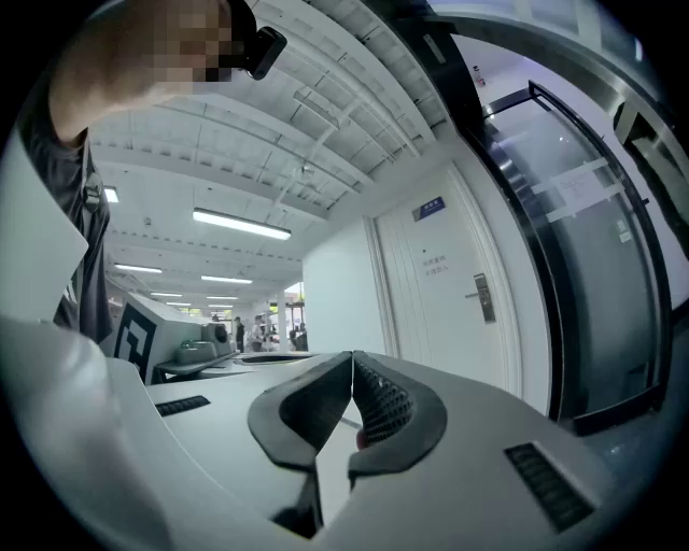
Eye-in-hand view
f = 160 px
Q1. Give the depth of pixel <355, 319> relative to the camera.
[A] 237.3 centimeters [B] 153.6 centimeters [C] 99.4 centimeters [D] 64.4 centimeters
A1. B

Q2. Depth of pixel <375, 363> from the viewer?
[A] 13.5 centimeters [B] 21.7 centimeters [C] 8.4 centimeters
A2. C

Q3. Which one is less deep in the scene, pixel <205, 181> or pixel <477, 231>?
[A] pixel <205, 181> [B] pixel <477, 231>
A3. B

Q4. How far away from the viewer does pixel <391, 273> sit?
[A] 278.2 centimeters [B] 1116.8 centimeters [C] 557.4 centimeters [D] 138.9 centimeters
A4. D

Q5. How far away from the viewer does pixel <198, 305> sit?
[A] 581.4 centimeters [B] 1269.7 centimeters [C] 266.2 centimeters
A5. C

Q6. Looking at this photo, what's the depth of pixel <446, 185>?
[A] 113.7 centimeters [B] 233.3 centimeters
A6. A

